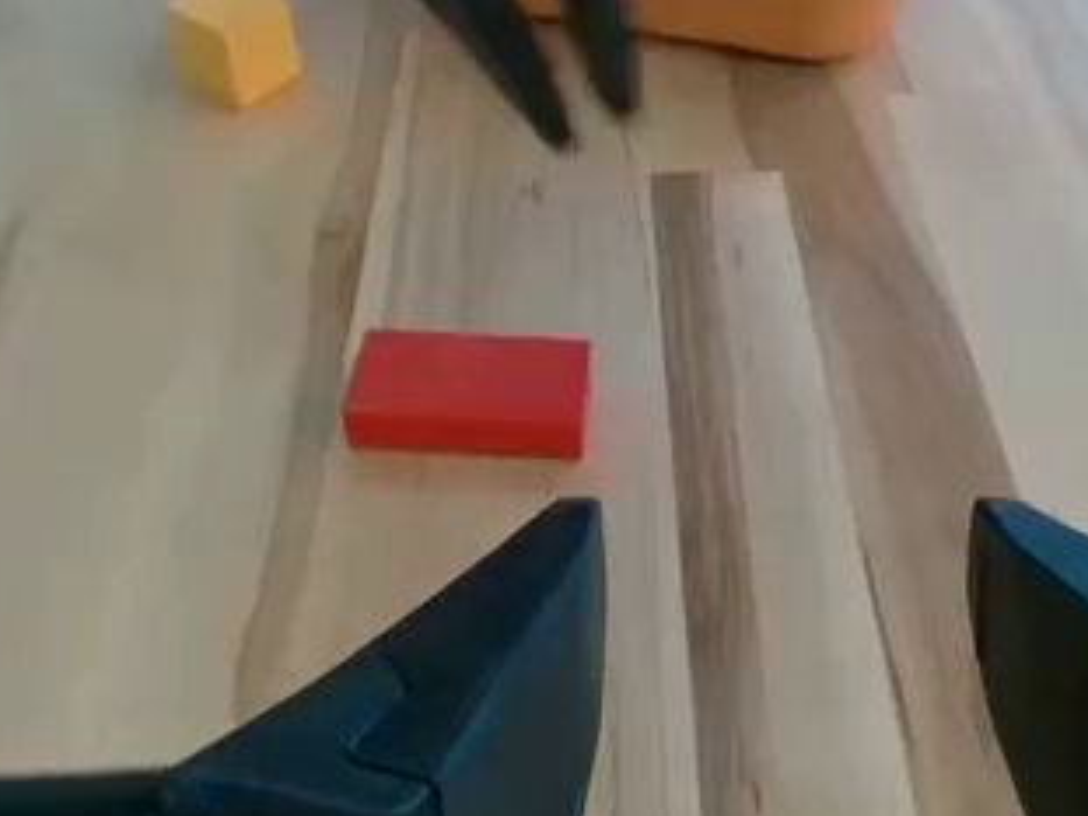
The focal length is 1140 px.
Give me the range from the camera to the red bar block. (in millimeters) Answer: 289 millimeters
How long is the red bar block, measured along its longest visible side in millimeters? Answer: 62 millimeters
